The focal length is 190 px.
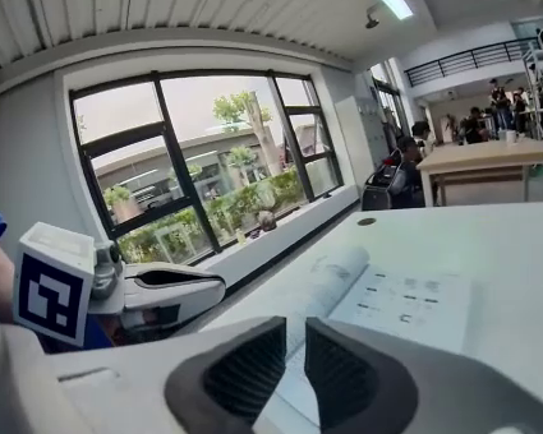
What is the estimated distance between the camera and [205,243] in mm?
2212

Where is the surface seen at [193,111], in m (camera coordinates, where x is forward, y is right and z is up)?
(2.159, -0.972, 1.277)

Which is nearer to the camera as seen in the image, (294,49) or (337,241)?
(337,241)

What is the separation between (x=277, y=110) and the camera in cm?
281.0

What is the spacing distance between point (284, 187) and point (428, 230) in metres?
2.61

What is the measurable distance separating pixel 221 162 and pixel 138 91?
1290 millimetres

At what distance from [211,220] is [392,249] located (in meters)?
2.15

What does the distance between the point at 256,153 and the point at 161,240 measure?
65.00 inches

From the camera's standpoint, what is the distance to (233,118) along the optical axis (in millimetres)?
2477

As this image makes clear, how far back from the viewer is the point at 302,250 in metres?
2.41

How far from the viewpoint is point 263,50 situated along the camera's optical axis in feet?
7.30

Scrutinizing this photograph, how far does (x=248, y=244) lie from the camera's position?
2163mm

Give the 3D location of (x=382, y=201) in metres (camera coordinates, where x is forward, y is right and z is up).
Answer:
(1.483, 0.948, 0.144)

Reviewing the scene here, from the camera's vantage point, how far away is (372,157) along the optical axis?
2911 mm

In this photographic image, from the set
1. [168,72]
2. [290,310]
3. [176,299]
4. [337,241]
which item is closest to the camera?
[176,299]

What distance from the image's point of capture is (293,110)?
2.94 m

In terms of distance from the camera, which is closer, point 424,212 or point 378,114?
point 424,212

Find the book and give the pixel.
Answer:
(410, 299)
